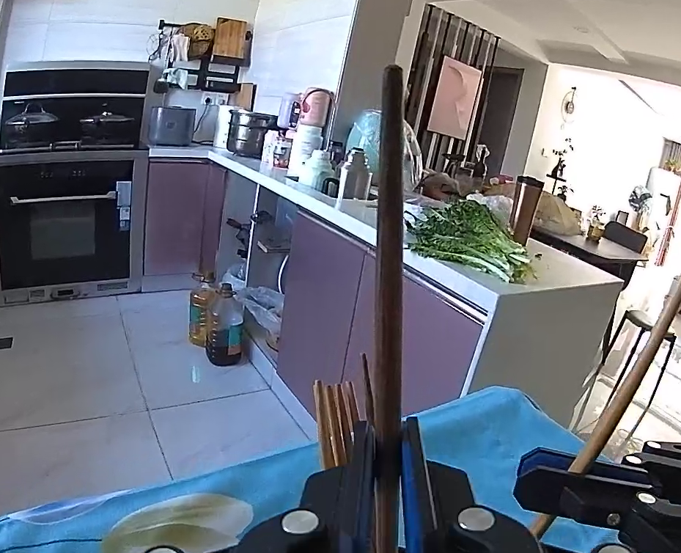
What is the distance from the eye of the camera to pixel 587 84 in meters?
4.245

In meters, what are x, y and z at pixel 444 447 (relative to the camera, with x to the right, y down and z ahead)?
(0.113, 0.188, 0.464)

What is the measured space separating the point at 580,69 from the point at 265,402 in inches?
171.05

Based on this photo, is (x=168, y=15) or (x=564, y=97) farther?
(x=564, y=97)

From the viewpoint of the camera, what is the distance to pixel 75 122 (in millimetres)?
2013

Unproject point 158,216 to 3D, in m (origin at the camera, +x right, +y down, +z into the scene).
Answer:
(-0.954, -0.324, 2.226)

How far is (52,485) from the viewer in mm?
1056

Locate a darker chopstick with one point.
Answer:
[388,284]

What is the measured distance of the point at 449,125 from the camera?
3.644m

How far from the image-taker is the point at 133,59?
2272mm

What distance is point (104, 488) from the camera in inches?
43.81

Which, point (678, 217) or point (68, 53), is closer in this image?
point (68, 53)

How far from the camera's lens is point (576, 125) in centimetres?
437.3

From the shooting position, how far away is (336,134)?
185.0cm

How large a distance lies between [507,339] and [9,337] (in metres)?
2.059

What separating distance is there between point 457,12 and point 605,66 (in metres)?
1.649

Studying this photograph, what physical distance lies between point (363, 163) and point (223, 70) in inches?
65.61

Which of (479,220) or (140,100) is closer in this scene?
(479,220)
